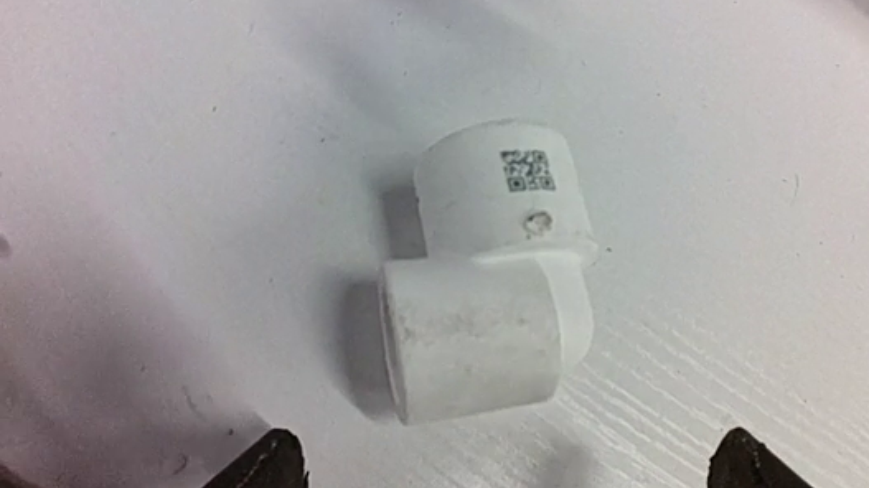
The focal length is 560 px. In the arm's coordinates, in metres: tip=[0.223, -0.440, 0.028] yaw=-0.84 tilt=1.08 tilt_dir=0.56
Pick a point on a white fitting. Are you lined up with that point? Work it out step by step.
White fitting: pixel (488, 317)
Spot straight below the gripper: (479, 470)
Error right in the picture ≈ -0.007 m
Error up in the picture ≈ 0.025 m
Picture right, in the arm's axes = (cos(yaw), sin(yaw)) = (cos(-0.84), sin(-0.84)) = (0.667, -0.745)
Picture up, in the arm's axes = (-sin(yaw), cos(yaw)) = (0.745, 0.667)
Move = error right * picture right + error up * picture up = -0.007 * (0.667, -0.745) + 0.025 * (0.745, 0.667) = (0.014, 0.022) m
Goal = tip + move = (0.223, -0.440) + (0.014, 0.022) = (0.237, -0.418) m
Length of the move = sqrt(0.014^2 + 0.022^2) = 0.026 m
Lined up (within 0.02 m)? 0.026 >= 0.02, so no
